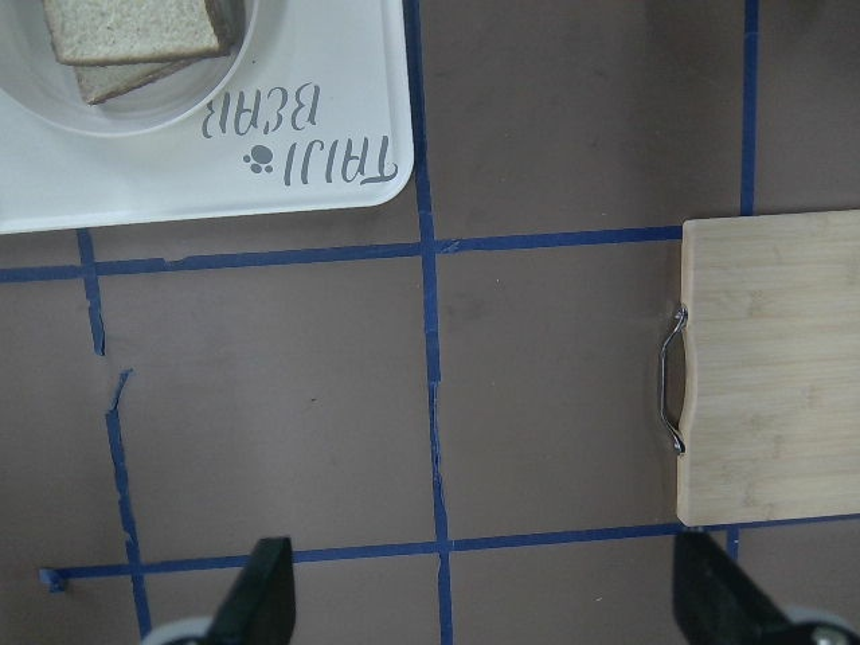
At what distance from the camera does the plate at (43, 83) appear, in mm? 425
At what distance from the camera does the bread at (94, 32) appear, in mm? 390
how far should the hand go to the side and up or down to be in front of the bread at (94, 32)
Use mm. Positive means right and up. -225, +213
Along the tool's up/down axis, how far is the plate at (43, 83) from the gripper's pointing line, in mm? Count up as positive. +191
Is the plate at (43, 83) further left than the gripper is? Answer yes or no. Yes
